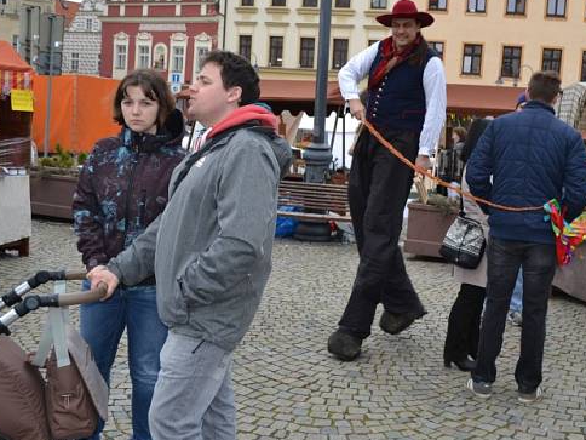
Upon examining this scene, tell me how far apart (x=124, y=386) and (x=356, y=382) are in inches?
53.7

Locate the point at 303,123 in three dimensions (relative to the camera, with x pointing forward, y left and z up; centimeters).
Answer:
(2553, -34, 319)

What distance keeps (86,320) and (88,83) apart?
15994 mm

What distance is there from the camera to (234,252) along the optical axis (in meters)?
2.42

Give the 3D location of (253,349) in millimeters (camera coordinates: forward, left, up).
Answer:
(5345, 263, -877)

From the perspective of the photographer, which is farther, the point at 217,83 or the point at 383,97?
the point at 383,97

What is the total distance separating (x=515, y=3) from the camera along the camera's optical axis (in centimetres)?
3432

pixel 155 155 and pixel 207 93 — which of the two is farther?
pixel 155 155

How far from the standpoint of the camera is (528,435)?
405 cm

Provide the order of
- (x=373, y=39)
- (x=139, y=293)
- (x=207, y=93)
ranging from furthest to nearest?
(x=373, y=39) > (x=139, y=293) > (x=207, y=93)

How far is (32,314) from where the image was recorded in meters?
6.01

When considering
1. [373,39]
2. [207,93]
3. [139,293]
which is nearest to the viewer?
[207,93]

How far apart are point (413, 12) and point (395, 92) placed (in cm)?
52

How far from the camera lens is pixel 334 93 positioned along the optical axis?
1476 cm

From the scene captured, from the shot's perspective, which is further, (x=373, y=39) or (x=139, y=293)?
(x=373, y=39)

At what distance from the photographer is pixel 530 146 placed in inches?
176

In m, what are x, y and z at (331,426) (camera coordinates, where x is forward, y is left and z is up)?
(4.09, -0.20, -1.07)

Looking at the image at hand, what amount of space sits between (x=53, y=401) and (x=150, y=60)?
43205mm

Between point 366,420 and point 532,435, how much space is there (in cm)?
88

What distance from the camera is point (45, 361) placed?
9.90ft

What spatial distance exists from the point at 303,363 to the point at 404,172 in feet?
4.58

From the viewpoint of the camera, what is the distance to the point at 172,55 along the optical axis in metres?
43.5

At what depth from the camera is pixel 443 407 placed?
4411 millimetres
